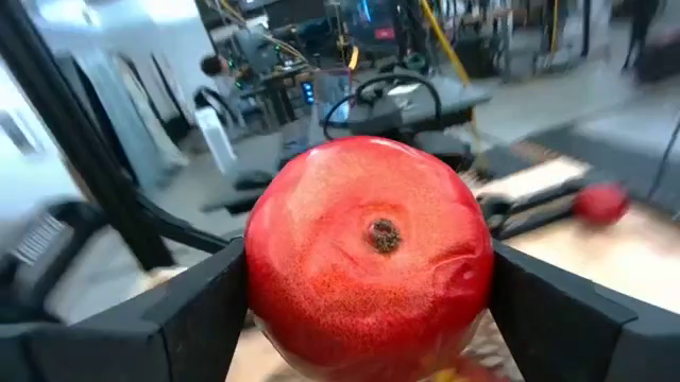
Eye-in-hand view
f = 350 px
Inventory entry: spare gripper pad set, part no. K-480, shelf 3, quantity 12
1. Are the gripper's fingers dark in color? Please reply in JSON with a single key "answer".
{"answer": "yes"}
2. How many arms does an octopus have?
An octopus has eight arms.
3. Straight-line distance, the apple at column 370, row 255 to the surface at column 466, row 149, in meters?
approx 0.291m
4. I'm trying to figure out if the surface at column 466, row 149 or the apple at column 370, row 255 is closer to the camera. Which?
The closer one is the apple at column 370, row 255.
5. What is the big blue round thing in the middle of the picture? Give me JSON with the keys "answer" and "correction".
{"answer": "a round, glossy object that looks like a fruit", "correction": "it is red, not blue"}
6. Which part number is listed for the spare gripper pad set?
The part number listed is K-480.
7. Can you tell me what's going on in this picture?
A gripper holds a shiny, round, fruit-like object up close, with a cluttered, blurry indoor workspace full of equipment and cables behind it.
